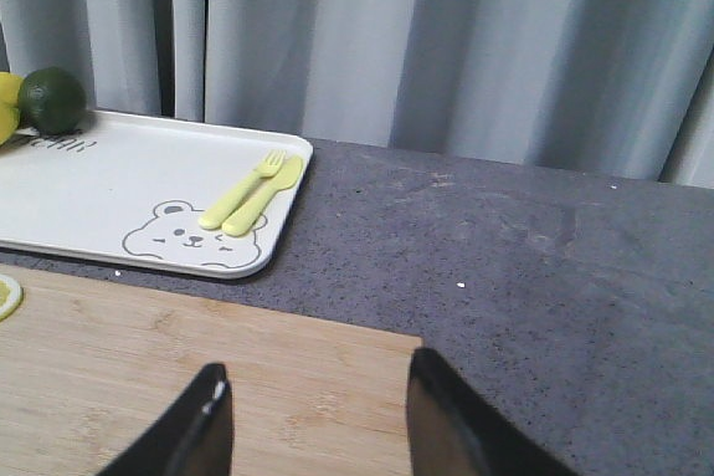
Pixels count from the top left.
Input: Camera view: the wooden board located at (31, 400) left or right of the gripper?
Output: Left
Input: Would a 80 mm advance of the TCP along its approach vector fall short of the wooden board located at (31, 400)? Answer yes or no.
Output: Yes
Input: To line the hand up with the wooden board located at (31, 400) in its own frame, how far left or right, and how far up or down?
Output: 163 mm to the left, then 139 mm down
